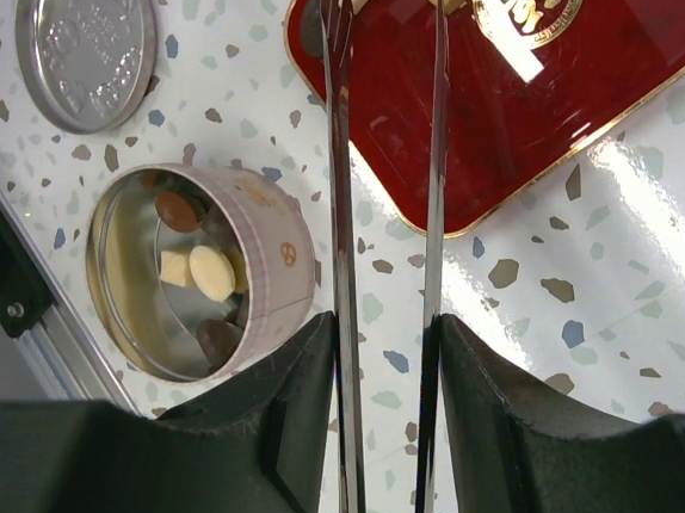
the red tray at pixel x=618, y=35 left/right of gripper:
right
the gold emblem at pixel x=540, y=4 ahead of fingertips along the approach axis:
17.2 cm
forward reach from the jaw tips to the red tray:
14.9 cm
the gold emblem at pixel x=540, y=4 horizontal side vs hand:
right
